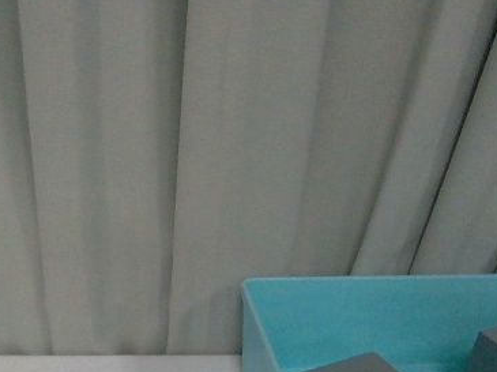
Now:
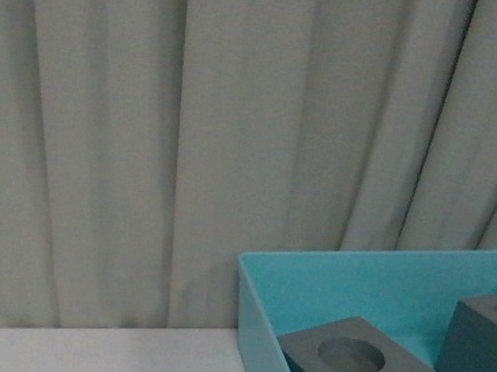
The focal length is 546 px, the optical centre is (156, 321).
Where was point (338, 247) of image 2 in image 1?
[349, 270]
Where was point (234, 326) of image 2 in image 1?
[238, 352]
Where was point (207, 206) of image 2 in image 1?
[209, 230]
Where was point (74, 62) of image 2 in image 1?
[62, 77]
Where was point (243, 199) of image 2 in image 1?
[247, 222]
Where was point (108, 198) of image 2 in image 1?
[101, 221]
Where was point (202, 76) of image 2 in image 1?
[203, 93]
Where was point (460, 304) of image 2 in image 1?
[482, 336]
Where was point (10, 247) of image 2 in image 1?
out of view
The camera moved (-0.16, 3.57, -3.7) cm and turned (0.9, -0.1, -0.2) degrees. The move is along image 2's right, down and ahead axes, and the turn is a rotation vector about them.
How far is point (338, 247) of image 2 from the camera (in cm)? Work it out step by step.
Same point in image 1: (349, 270)
Lens distortion: small
Corrected for the turn = (349, 270) rotated by (-0.9, 0.1, 0.2) degrees = (350, 279)
Parallax in y = 279 - 247 = 32 px
Pixels from centre = 279 - 321 = -42 px
Depth = (focal length * move down - pixels from centre * move ahead) / parallax = (546 * 3.57 - (-42) * (-3.7)) / 32 = (1949.22 - 155.4) / 32 = 1793.82 / 32 = 56.1 cm
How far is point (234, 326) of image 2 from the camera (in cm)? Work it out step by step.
Same point in image 1: (238, 352)
Lens distortion: small
Corrected for the turn = (238, 352) rotated by (-0.9, 0.1, 0.2) degrees = (239, 361)
Parallax in y = 361 - 326 = 35 px
Pixels from centre = 361 - 321 = 40 px
Depth = (focal length * move down - pixels from centre * move ahead) / parallax = (546 * 3.57 - 40 * (-3.7)) / 35 = (1949.22 - (-148)) / 35 = 2097.22 / 35 = 59.9 cm
